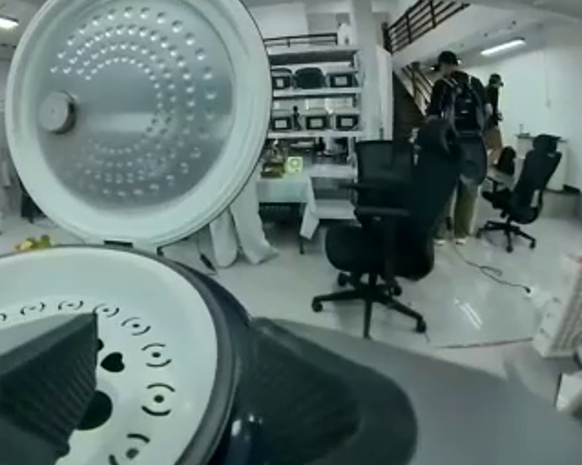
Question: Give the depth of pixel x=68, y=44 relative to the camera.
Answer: 16.0 centimetres

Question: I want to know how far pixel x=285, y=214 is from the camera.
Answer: 273.4 centimetres

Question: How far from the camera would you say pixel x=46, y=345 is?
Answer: 5.3 centimetres

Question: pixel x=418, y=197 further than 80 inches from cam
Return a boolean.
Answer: False

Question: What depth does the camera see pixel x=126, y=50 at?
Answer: 17.4 centimetres

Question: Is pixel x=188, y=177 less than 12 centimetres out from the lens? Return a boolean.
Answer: False

